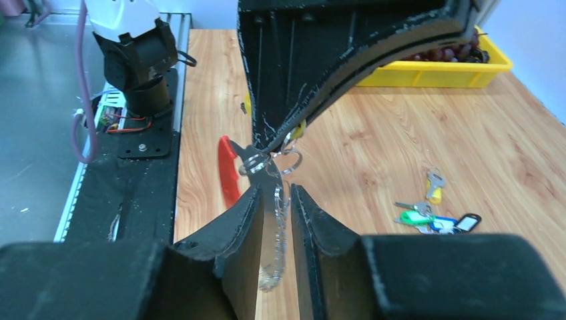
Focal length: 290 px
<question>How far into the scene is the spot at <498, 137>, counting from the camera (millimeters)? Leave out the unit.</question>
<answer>511</answer>
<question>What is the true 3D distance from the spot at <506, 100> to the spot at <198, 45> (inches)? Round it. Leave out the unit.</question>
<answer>25</answer>
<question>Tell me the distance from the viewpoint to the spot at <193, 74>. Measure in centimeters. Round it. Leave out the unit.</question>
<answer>53</answer>
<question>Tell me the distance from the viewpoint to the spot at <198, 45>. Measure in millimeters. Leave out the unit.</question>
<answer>587</answer>
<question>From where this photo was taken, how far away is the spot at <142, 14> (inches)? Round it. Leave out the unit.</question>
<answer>13</answer>
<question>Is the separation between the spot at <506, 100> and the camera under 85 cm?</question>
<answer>Yes</answer>
